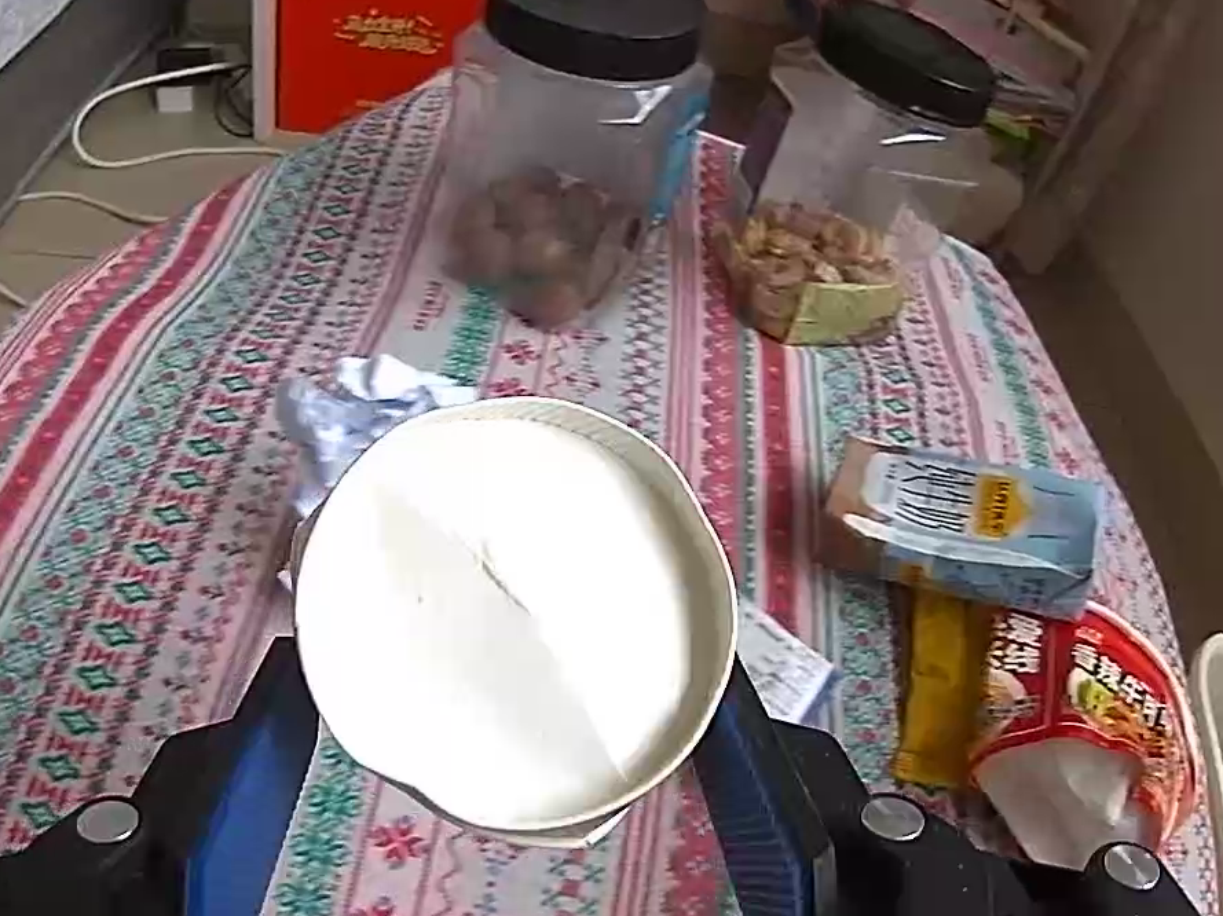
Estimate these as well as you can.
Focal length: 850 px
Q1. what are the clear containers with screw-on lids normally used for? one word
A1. storage

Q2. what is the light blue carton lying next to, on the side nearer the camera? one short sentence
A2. The light blue carton is next to the red printed noodle cup.

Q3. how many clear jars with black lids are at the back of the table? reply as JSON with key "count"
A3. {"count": 2}

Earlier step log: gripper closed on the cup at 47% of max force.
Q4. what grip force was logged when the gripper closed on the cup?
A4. 47% of max force

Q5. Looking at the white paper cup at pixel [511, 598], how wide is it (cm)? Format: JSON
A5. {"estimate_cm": 5.3}

